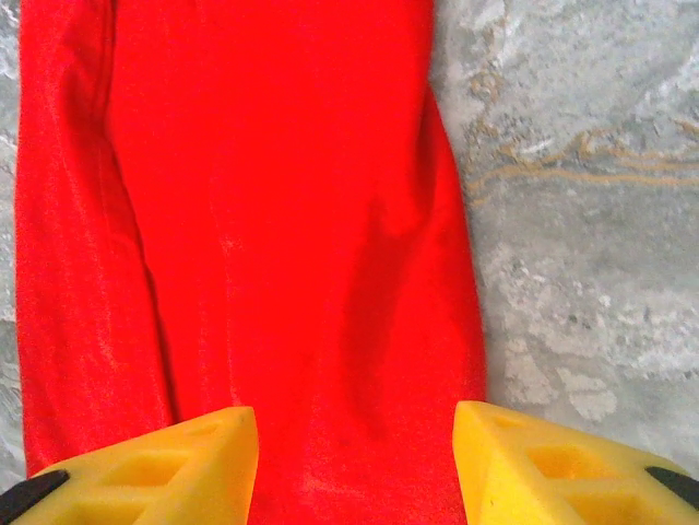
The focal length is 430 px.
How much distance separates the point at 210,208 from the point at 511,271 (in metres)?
0.127

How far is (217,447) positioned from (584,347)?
0.341 ft

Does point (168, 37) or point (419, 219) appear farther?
point (168, 37)

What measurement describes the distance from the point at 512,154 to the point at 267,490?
5.88 inches

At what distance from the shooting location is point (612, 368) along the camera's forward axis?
0.391 ft

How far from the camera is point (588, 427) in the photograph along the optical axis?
0.396 feet

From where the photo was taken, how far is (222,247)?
181 mm

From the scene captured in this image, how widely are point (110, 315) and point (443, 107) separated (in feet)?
0.589

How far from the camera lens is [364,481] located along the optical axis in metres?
0.145

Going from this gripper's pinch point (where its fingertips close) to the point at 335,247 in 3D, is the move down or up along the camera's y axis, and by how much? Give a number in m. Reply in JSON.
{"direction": "up", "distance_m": 0.041}

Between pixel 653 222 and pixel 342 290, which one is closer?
pixel 653 222

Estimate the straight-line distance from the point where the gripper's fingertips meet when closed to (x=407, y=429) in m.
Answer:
0.054

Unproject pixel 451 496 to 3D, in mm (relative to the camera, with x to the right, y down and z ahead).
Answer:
(32, 74, 135)

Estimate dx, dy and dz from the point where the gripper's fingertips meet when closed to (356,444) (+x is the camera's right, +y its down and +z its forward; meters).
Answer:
(0.001, 0.027, 0.053)

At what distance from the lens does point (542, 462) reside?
0.234ft

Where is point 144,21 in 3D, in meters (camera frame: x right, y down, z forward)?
(-0.107, -0.125, 0.218)

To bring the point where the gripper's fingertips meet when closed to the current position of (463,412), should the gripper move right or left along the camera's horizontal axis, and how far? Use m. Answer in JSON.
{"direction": "right", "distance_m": 0.022}

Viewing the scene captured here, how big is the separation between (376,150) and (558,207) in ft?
0.209

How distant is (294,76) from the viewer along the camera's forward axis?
173 mm

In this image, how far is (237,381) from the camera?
171 mm

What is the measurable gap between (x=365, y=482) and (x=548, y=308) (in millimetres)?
84

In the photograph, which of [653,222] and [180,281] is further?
[180,281]

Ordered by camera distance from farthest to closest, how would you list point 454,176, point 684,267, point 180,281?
point 180,281 > point 454,176 > point 684,267

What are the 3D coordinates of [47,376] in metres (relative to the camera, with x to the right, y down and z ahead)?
(-0.162, 0.061, 0.225)

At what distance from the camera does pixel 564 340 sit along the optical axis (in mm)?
125

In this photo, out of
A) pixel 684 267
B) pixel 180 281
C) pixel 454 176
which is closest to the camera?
pixel 684 267

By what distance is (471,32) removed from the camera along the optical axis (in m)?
0.145
